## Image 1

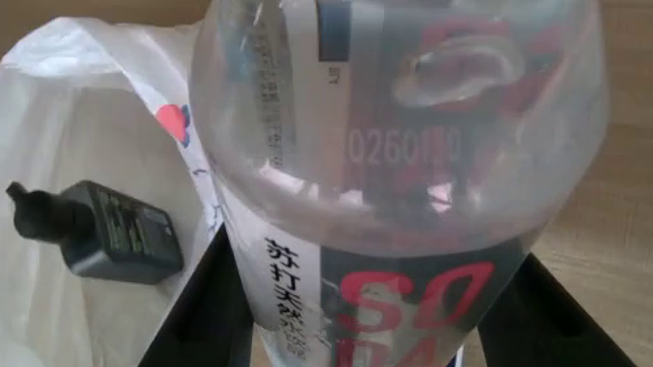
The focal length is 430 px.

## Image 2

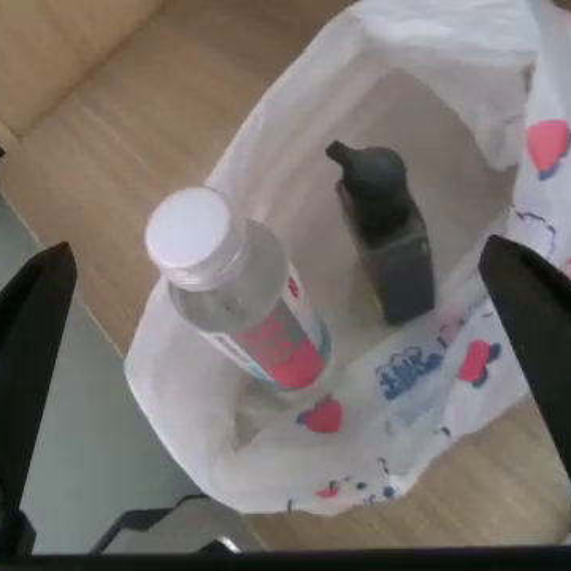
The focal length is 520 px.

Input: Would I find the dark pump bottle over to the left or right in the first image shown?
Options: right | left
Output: left
